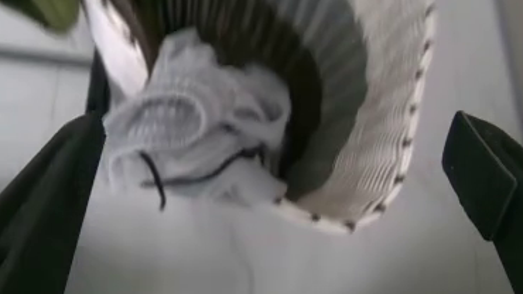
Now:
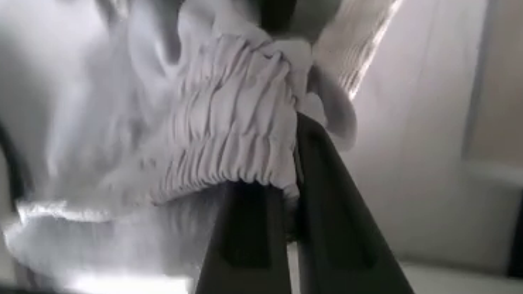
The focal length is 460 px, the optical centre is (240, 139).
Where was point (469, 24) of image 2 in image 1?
[500, 100]
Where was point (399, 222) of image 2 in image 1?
out of view
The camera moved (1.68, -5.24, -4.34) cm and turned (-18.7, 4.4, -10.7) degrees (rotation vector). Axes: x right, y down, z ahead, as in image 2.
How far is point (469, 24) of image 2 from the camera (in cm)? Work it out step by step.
In image 1: (500, 100)
Lens distortion: small
Without the rotation = (500, 100) rotated by (18.7, -4.4, 10.7) degrees = (487, -6)
Shift in y = -6 - 24 = -30 px
Pixels from centre = -6 - 139 = -145 px
Depth = (focal length * move down - pixels from centre * move ahead) / shift = (460 * (-5.24) - (-145) * (-4.34)) / (-30) = (-2410.4 - 629.3) / (-30) = -3039.7 / (-30) = 101.3 cm
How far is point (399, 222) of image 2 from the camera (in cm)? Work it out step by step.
In image 1: out of view, so can't triangulate
Depth ≈ 101.8 cm
